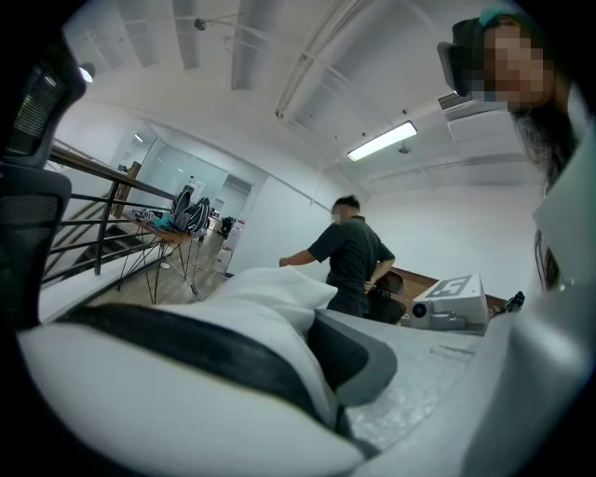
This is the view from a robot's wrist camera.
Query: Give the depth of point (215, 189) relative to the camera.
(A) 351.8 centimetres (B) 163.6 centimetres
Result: (A)
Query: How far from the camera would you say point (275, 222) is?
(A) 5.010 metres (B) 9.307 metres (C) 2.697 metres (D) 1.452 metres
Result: (C)
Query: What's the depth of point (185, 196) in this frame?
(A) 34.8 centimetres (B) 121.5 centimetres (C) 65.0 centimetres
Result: (B)
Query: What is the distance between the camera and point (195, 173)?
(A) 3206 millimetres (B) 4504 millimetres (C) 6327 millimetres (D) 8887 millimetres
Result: (A)
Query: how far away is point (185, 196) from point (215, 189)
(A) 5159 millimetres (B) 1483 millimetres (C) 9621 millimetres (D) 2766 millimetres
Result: (D)
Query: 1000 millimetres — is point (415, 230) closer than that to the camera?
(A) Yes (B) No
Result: (B)
